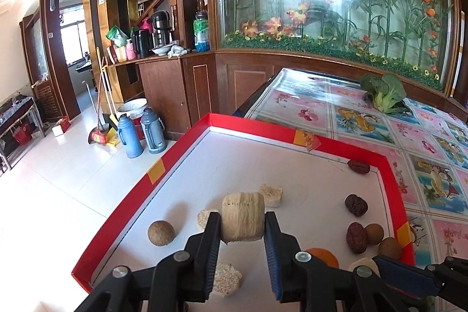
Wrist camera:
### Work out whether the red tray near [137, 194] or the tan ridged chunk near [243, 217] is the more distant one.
The red tray.

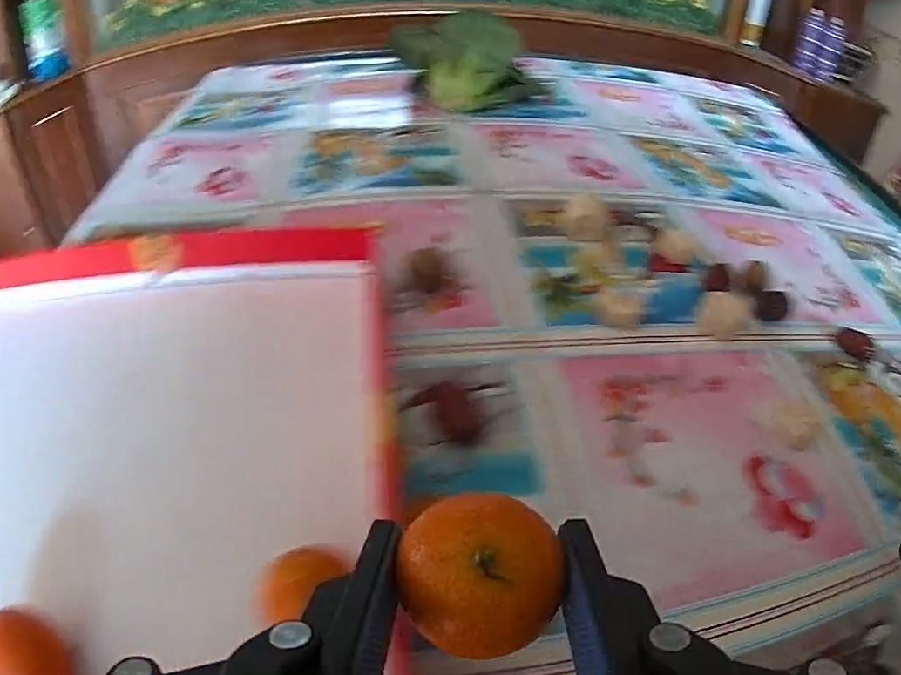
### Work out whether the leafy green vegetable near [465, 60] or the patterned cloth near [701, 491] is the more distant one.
The leafy green vegetable.

